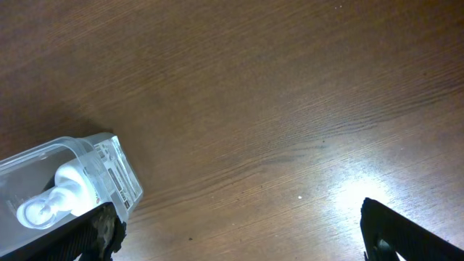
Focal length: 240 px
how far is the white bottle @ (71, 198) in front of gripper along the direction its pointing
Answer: About 118 millimetres.
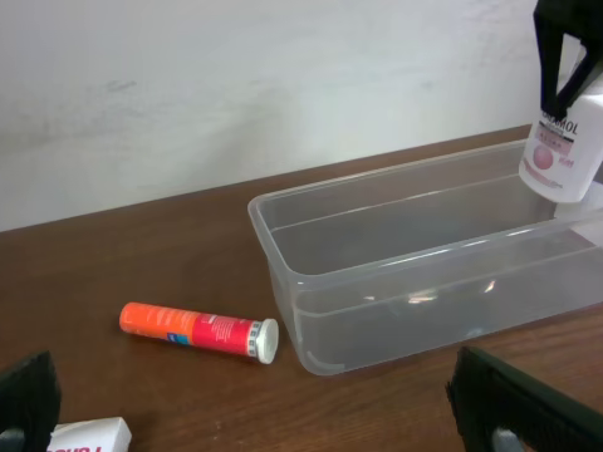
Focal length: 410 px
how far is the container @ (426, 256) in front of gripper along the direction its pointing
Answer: About 158 millimetres.
